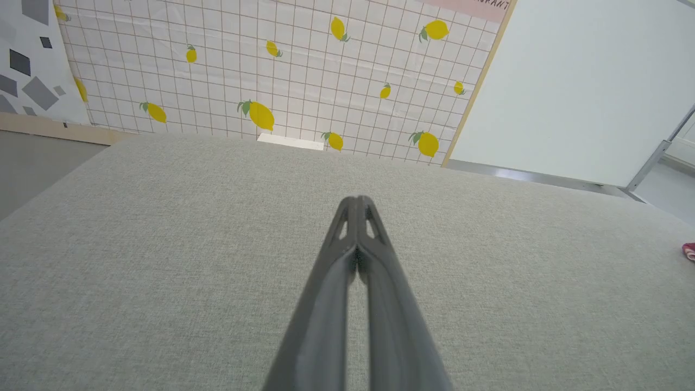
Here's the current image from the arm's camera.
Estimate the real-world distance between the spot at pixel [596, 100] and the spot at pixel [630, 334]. 126.3 centimeters
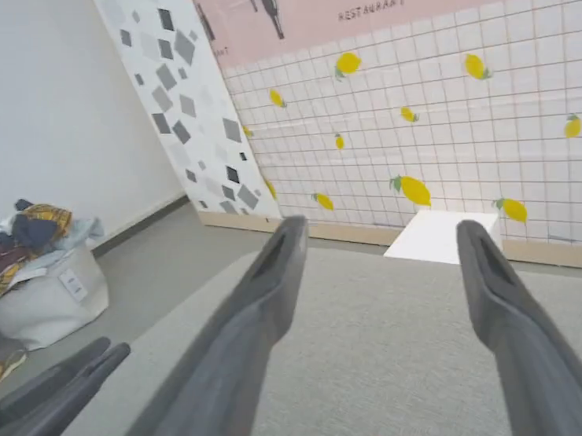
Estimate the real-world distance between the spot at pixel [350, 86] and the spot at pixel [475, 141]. 34.4 centimeters
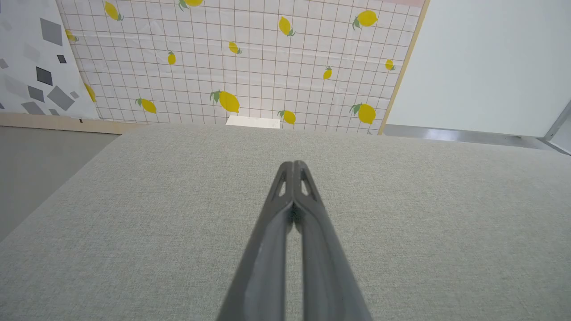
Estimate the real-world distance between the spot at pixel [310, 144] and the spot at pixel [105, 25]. 87.5 centimeters
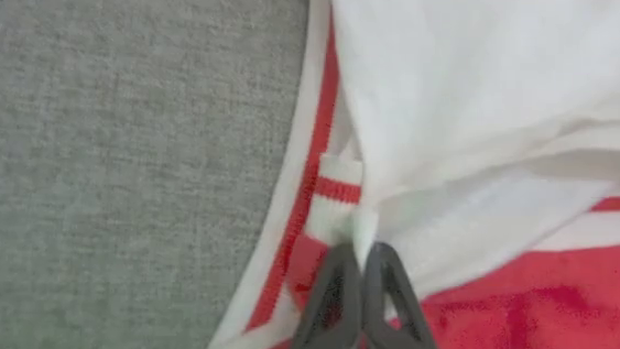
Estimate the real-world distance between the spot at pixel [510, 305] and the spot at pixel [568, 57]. 6.1 centimeters
